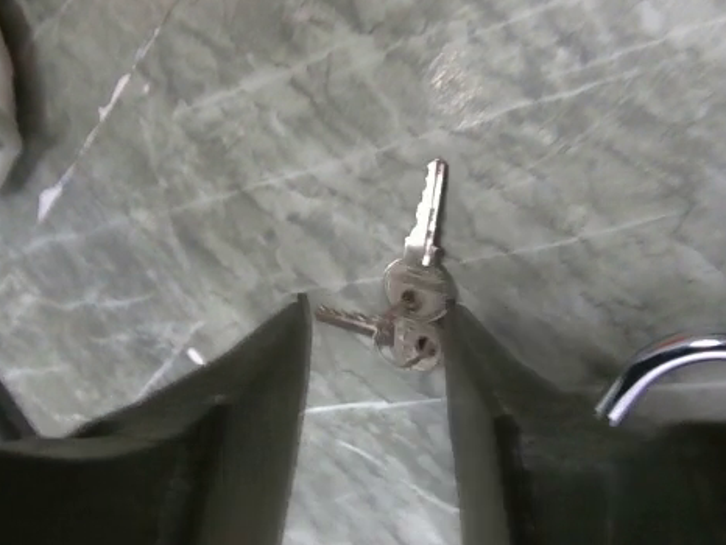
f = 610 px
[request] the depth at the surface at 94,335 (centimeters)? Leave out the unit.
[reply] 26.0
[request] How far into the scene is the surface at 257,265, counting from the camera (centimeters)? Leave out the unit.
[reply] 20.0
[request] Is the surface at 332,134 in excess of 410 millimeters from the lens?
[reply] no
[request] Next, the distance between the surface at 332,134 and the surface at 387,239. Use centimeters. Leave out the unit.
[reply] 3.3
